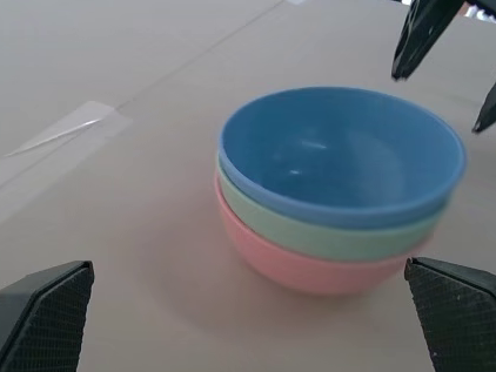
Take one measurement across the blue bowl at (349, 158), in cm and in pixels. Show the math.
True size ≈ 12.3 cm
Endpoints: (220, 148), (464, 167)
Size in pixels = √((464 − 220)² + (167 − 148)²) = 245 px
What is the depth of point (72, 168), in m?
0.363
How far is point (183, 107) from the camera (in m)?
0.433
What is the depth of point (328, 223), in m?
0.211
